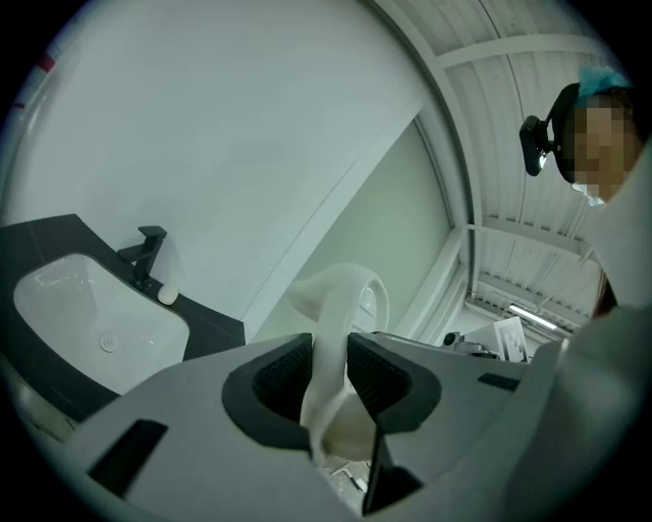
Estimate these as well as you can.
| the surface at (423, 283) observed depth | 1.729 meters. |
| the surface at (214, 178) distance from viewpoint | 0.382 meters. |
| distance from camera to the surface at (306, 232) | 0.590 meters. |
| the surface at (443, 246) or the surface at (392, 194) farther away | The surface at (443, 246). |
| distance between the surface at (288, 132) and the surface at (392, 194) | 0.823 meters. |
